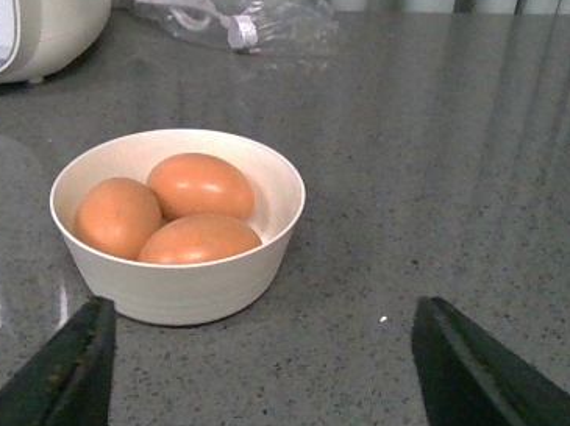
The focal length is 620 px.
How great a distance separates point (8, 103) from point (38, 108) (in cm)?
2.6

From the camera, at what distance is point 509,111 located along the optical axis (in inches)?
19.55

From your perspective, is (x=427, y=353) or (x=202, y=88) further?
(x=202, y=88)

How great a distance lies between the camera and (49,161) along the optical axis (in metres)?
0.392

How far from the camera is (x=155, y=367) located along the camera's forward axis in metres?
0.259

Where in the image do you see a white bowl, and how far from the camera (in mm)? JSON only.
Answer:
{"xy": [186, 289], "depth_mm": 252}

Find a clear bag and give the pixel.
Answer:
(225, 5)

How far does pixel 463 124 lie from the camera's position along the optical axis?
18.65 inches

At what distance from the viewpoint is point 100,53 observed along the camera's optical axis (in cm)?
56.1

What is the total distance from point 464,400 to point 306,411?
0.169 metres

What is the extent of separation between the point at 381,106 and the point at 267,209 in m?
0.208

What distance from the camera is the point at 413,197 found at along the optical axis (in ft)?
1.259

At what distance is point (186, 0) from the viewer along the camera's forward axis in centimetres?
61.9

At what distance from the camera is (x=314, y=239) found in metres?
0.342

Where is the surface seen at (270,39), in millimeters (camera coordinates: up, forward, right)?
(162, 574, -14)

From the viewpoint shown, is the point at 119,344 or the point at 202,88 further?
the point at 202,88

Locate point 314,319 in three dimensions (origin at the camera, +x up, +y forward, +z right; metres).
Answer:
(-0.048, 0.291, 0.013)

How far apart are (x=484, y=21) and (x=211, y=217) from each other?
530 mm

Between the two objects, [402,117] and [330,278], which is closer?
[330,278]
